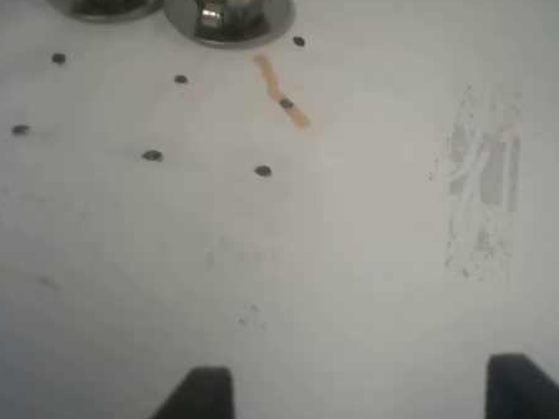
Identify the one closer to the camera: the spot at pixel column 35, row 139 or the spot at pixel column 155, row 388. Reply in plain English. Between the spot at pixel column 35, row 139 and the spot at pixel column 155, row 388, the lens is nearest to the spot at pixel column 155, row 388.
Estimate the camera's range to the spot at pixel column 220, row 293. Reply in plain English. Looking through the camera, the spot at pixel column 220, row 293 is about 43.5 centimetres away.
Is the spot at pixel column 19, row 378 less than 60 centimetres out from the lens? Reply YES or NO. YES
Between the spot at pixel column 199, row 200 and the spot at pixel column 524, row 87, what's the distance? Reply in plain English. The spot at pixel column 524, row 87 lies at a distance from the spot at pixel column 199, row 200 of about 25.6 centimetres.
